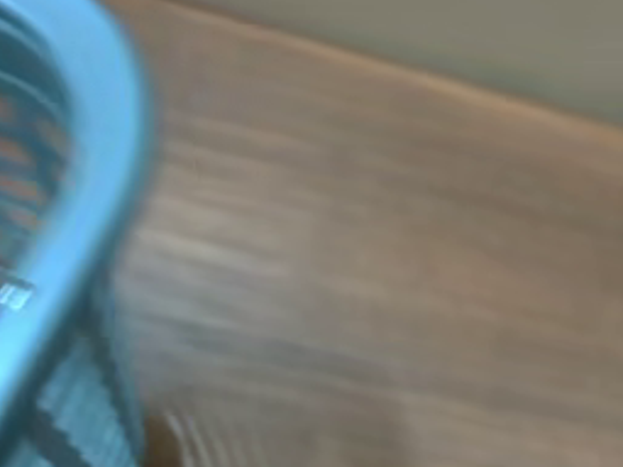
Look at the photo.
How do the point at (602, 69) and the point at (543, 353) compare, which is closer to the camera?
the point at (543, 353)
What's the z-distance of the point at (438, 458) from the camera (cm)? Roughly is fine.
45 cm
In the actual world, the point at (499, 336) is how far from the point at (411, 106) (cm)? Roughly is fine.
19 cm
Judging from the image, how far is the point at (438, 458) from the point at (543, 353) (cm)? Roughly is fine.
10 cm
